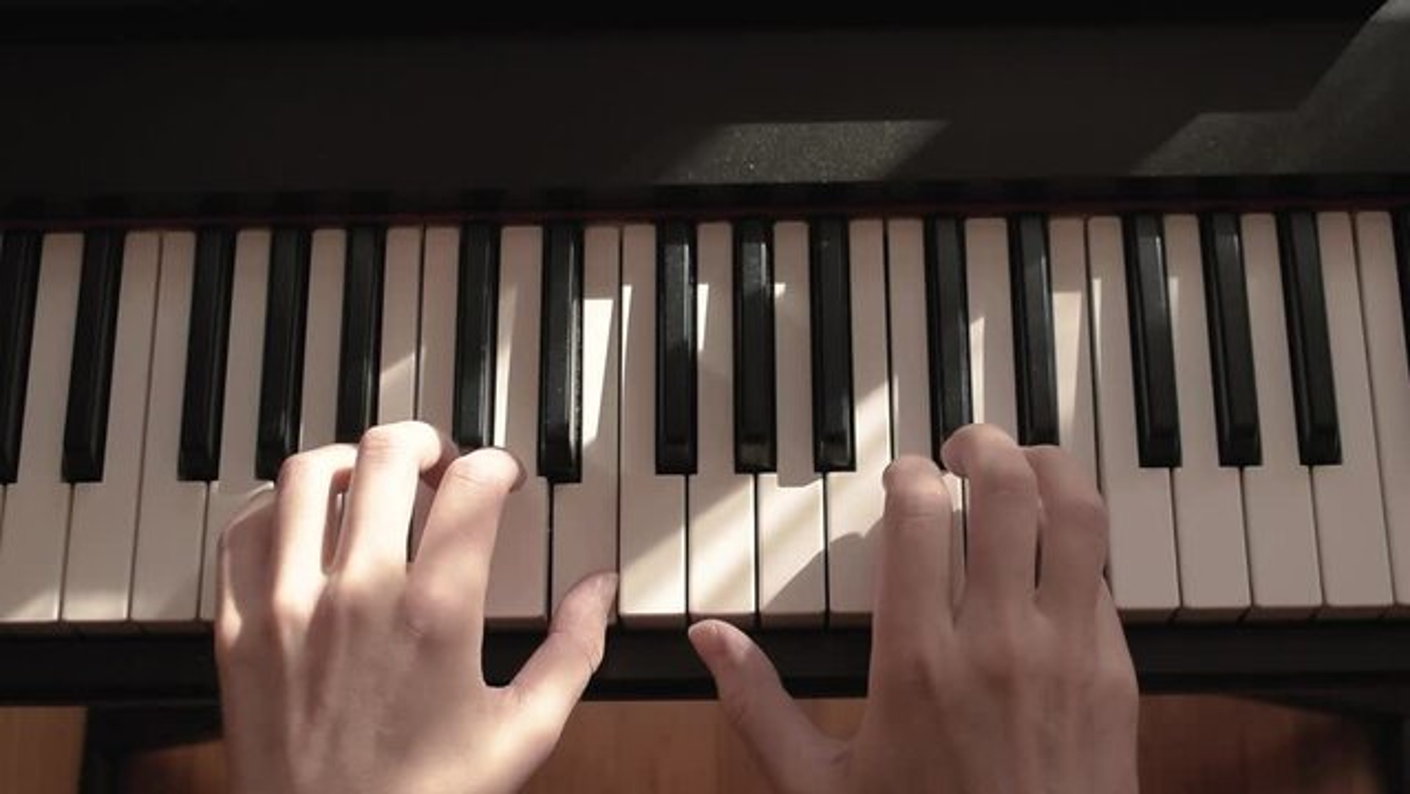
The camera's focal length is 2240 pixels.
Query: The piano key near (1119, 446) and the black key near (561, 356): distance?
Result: 20.3 cm
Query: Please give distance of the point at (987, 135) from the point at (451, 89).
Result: 19.6 cm
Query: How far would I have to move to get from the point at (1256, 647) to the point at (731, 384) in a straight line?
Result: 21.0 cm
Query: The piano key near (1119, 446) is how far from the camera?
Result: 80.2 cm
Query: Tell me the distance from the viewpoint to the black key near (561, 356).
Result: 80.9 cm
